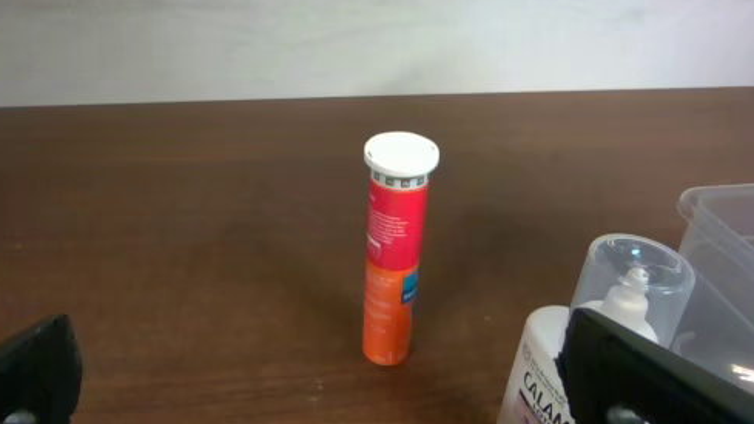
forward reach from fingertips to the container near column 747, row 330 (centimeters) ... 11
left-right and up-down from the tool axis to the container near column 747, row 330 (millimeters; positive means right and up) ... (+204, -106)
